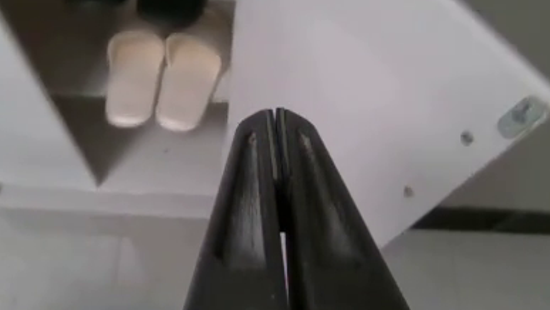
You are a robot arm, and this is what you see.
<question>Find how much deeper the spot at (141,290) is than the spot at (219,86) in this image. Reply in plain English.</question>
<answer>21.1 centimeters behind.</answer>
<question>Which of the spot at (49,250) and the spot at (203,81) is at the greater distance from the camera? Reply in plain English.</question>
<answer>The spot at (49,250) is deeper.</answer>
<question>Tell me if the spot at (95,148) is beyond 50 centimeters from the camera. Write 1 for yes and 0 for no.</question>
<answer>1</answer>
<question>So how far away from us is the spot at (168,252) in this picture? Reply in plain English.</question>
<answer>It's 94.1 centimeters away.</answer>
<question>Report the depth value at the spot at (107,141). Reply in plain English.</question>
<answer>Somewhere near 89.6 centimeters.</answer>
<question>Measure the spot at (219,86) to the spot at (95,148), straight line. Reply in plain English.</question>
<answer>About 33.6 centimeters apart.</answer>
